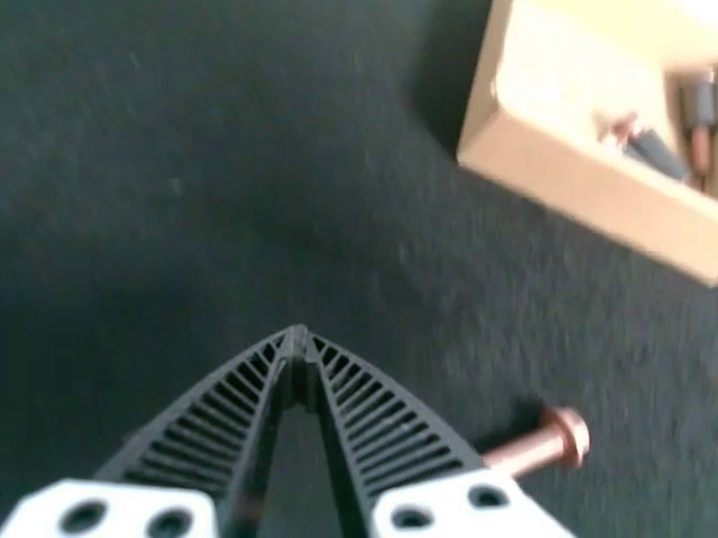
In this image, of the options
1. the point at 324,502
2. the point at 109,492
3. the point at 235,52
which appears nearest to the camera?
the point at 109,492

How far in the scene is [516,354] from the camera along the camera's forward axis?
0.700 ft

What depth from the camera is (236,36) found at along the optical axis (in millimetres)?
249

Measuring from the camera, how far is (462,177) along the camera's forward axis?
245 millimetres

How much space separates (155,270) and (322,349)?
0.100m

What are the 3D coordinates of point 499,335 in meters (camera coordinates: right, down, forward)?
(0.061, 0.027, 0.216)

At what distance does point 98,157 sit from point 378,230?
120 mm

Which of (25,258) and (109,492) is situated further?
(25,258)

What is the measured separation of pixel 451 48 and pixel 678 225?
149 millimetres

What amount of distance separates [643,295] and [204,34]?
244 millimetres

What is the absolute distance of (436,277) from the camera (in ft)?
0.714

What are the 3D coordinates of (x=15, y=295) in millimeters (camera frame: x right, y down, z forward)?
(-120, 8, 177)

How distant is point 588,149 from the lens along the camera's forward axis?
0.217m

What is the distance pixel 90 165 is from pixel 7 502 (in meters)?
0.126

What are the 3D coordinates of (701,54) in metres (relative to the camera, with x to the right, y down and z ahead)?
(0.210, -0.132, 0.307)

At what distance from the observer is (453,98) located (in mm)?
268

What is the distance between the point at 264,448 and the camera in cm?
10.2

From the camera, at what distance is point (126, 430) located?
0.164 metres

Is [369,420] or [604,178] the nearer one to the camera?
[369,420]

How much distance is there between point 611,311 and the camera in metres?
0.234

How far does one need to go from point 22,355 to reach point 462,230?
0.584 feet

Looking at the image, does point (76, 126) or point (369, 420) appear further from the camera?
point (76, 126)

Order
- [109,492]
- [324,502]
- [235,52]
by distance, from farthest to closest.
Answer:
[235,52], [324,502], [109,492]
